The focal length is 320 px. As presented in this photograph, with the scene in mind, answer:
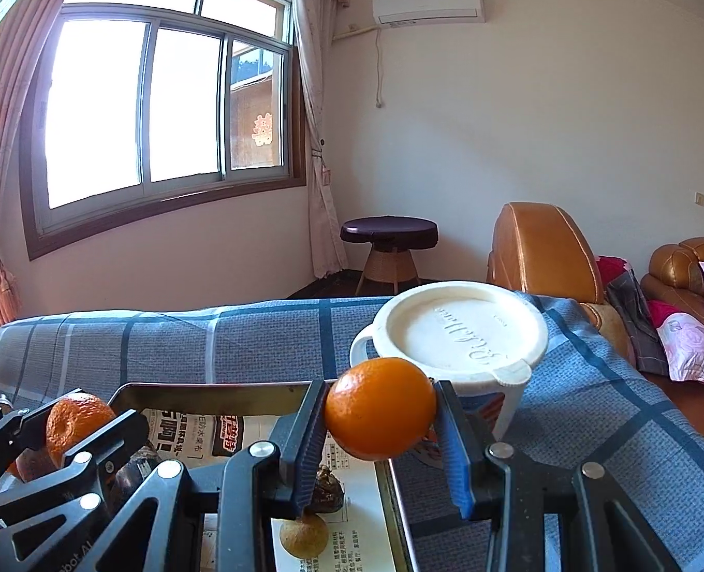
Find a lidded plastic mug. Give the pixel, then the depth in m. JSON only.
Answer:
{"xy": [460, 337], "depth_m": 0.167}

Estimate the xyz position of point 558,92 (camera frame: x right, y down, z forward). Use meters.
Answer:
(1.344, -1.349, 1.517)

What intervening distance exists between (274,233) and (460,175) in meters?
1.327

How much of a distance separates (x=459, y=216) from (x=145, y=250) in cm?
196.1

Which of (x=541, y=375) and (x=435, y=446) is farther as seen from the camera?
(x=541, y=375)

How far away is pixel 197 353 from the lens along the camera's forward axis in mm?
254

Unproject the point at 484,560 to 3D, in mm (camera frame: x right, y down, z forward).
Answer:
(66, 144, 109)

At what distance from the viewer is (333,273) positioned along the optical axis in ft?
8.141

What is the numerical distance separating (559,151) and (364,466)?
2.273 metres

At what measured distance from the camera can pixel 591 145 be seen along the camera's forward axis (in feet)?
5.056

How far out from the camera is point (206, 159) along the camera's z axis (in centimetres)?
153.7

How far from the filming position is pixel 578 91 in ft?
4.720

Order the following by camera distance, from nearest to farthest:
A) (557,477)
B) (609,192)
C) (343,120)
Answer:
1. (557,477)
2. (609,192)
3. (343,120)

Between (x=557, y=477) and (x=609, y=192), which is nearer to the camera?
(x=557, y=477)

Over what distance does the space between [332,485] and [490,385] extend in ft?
0.316

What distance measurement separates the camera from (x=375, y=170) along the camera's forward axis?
229.2 centimetres

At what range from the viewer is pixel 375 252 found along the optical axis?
1953mm

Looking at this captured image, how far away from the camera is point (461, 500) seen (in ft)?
0.208
